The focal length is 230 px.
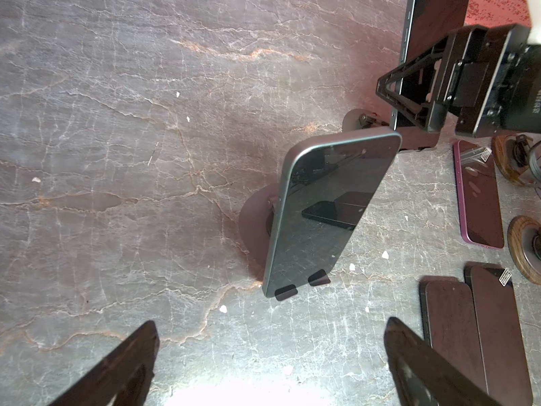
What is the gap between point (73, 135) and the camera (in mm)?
209

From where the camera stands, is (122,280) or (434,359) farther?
(122,280)

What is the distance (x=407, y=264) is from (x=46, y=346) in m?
0.349

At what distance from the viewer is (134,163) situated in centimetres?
21.8

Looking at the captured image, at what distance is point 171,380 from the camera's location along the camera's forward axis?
0.186 m

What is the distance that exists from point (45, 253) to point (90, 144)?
93 mm

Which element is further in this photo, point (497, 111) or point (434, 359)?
point (497, 111)

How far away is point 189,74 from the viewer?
10.07 inches

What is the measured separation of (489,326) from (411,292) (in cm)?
11.1

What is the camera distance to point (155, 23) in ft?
0.852

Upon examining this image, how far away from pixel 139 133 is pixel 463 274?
1.360 ft

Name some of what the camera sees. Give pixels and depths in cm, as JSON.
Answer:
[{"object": "purple phone", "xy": [477, 196], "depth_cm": 32.5}]

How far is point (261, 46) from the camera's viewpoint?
0.963ft

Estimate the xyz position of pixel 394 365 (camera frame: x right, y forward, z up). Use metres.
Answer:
(0.047, 0.087, -0.058)

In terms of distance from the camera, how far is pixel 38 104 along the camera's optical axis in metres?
0.207

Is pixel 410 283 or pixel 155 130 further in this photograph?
pixel 410 283

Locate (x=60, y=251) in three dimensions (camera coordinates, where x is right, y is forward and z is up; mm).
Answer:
(-170, 186, -37)

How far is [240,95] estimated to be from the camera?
0.267 metres
